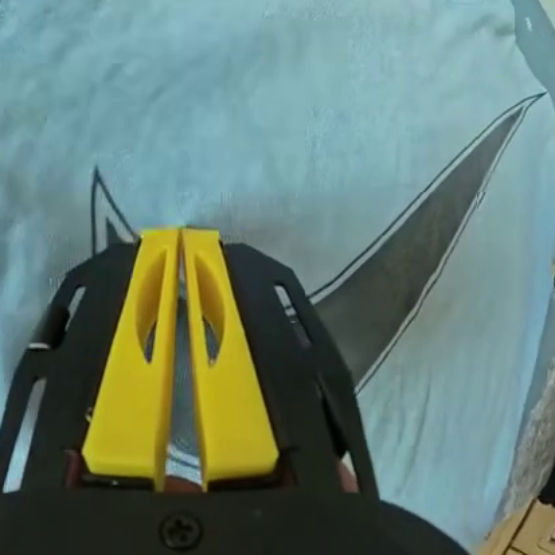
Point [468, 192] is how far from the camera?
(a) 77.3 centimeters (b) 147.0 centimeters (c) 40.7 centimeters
c

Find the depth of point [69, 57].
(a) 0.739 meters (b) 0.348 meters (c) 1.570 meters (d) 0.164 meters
d

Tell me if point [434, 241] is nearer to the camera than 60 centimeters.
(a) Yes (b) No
a

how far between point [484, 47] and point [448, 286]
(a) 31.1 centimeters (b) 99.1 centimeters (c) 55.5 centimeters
a

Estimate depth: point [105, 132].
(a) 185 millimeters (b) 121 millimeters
a

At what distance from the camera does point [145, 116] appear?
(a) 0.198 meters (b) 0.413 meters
a

